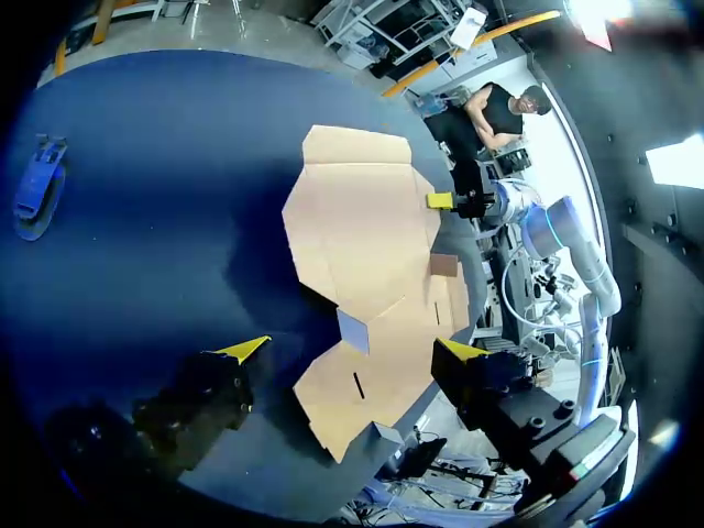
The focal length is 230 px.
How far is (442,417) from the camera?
1.707 metres

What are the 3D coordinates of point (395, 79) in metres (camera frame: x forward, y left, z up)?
(2.947, -0.682, 2.934)

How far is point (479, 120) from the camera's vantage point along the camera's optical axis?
3.802 ft

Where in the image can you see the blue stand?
(39,182)

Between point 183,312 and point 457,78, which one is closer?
point 183,312

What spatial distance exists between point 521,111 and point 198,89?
5.916 ft

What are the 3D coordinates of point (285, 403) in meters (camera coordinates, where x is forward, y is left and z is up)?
(0.189, 0.067, -0.142)

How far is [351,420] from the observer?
23.0cm

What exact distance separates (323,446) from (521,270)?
212.6cm

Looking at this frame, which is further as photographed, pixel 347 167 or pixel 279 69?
pixel 279 69

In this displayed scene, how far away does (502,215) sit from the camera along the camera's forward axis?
0.398 meters

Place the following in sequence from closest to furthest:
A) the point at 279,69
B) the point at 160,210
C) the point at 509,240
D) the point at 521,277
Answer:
1. the point at 160,210
2. the point at 279,69
3. the point at 509,240
4. the point at 521,277

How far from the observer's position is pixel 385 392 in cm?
27.8

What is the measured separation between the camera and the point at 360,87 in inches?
17.77

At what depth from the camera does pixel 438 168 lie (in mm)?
638

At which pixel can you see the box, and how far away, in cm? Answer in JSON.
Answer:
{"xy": [369, 243], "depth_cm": 26.1}

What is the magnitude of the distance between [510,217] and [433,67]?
0.837 metres

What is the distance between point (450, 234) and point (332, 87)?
447mm

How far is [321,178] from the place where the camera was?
8.54 inches
